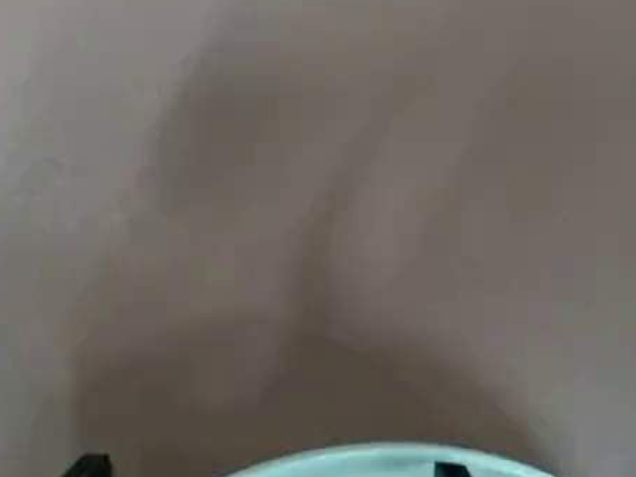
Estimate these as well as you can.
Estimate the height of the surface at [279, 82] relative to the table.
0.0 cm.
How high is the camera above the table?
14.8 cm.
